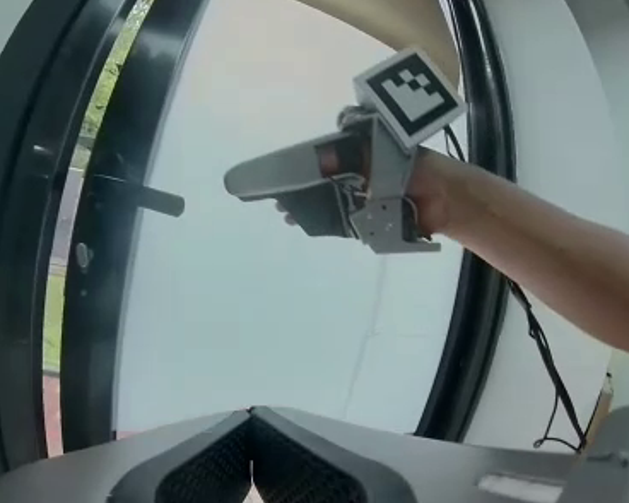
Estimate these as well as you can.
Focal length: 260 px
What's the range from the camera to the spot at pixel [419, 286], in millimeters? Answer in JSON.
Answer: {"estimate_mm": 555}
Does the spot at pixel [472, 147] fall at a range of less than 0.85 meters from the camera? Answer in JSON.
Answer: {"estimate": true}
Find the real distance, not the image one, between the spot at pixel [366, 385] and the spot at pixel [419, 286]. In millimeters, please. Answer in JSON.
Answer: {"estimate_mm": 232}
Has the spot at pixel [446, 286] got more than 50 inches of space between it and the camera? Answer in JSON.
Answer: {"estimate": false}
